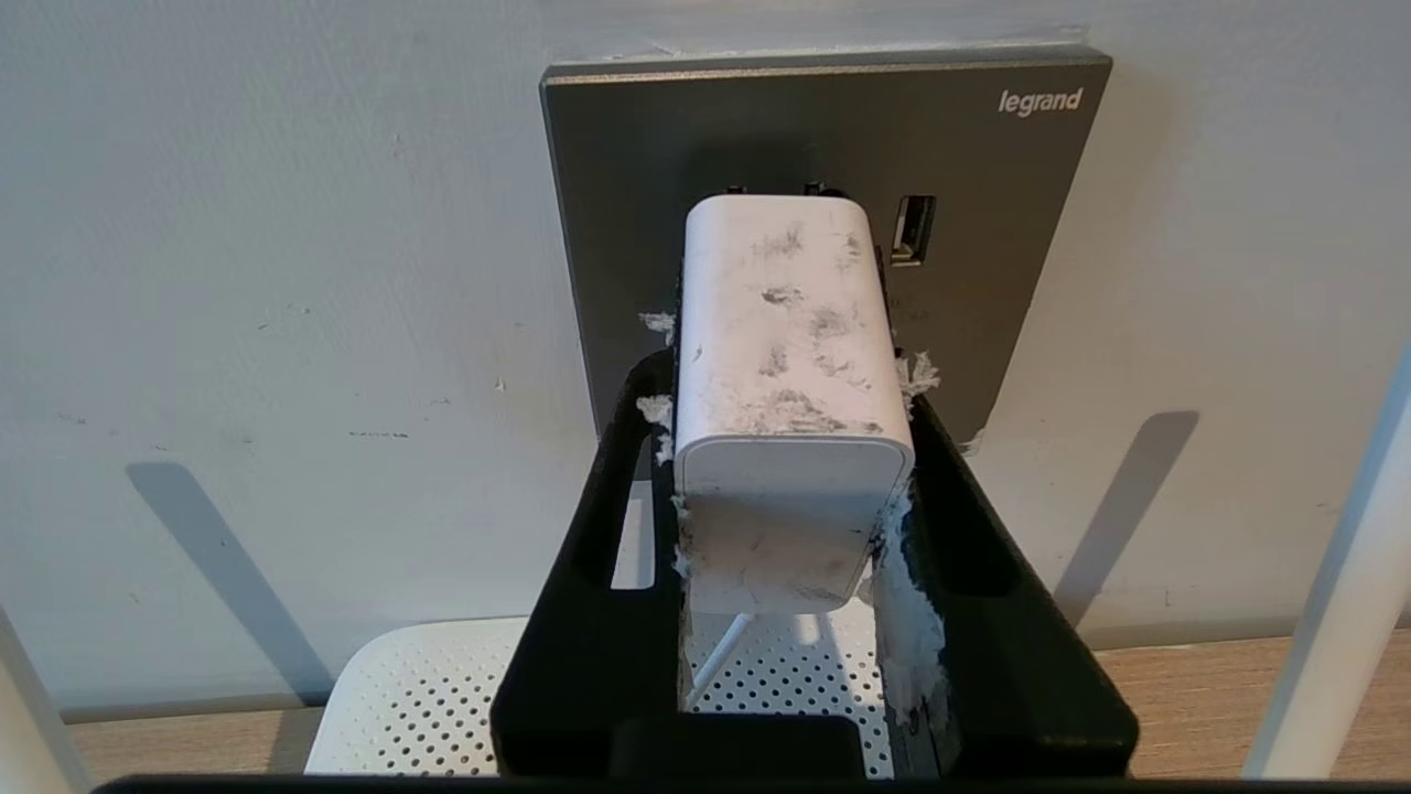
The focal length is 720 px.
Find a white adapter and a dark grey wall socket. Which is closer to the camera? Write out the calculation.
White adapter: at (790, 409), depth ≈ 8.6 cm
Dark grey wall socket: at (943, 133), depth ≈ 10.6 cm
Depths: 8.6 < 10.6
Closer to the camera: white adapter
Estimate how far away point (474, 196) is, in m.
0.120
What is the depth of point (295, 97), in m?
0.108
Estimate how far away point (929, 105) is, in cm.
10.3
